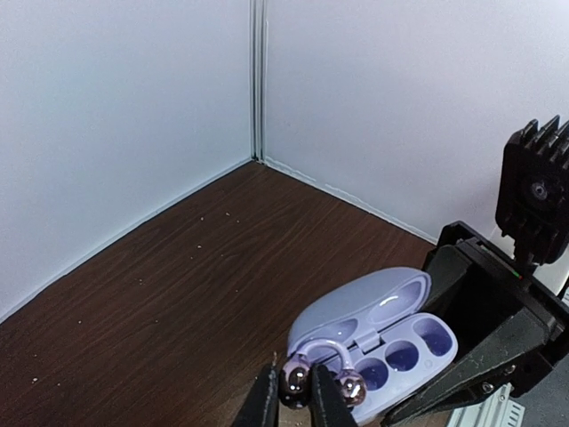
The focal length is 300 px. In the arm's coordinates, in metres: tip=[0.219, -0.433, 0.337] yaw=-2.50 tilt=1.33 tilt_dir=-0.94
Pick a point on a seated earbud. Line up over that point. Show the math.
Seated earbud: pixel (295, 373)
Where the gripper would land: below the picture
Offset right in the picture ≈ 0.000 m
Offset up in the picture ≈ -0.004 m
Picture right, in the arm's axes = (cos(yaw), sin(yaw)) = (cos(-2.50), sin(-2.50)) = (-0.801, -0.598)
Picture up, in the arm's axes = (-sin(yaw), cos(yaw)) = (0.598, -0.801)
Move = offset right * picture right + offset up * picture up = 0.000 * (-0.801, -0.598) + (-0.004) * (0.598, -0.801) = (-0.002, 0.003) m
New position = tip + move = (0.219, -0.433) + (-0.002, 0.003) = (0.217, -0.430) m
Length of the move = sqrt((-0.002)^2 + 0.003^2) = 0.004 m
Lined up to begin with (within 0.02 m)? 0.004 < 0.02, so yes
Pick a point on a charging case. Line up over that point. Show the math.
Charging case: pixel (400, 346)
Where the gripper would land: below the picture
Offset right in the picture ≈ 0.041 m
Offset up in the picture ≈ 0.012 m
Picture right, in the arm's axes = (cos(yaw), sin(yaw)) = (cos(-2.50), sin(-2.50)) = (-0.801, -0.598)
Picture up, in the arm's axes = (-sin(yaw), cos(yaw)) = (0.598, -0.801)
Move = offset right * picture right + offset up * picture up = 0.041 * (-0.801, -0.598) + 0.012 * (0.598, -0.801) = (-0.026, -0.034) m
New position = tip + move = (0.219, -0.433) + (-0.026, -0.034) = (0.193, -0.467) m
Length of the move = sqrt((-0.026)^2 + (-0.034)^2) = 0.043 m
Lined up to begin with (within 0.02 m)? 0.043 >= 0.02, so no
